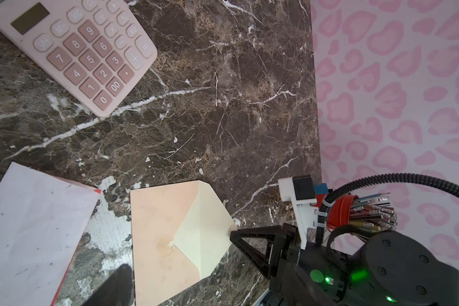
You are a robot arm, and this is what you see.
If the pink calculator were pushed to the right in the image, would it end up nearer the photo's centre? yes
If the camera were level and pointing due north, would the pink calculator be toward the west or east? west
If you crop this photo from the top edge downward, is the letter the last of the two to be cut away, compared with the pink calculator? yes
Stitching this image onto the right end of a panorama, would the letter sit nearer the stitch line than the far edge? yes
If you crop this photo a little at a time from the top edge, which of the letter or the pink calculator gets cut off first? the pink calculator
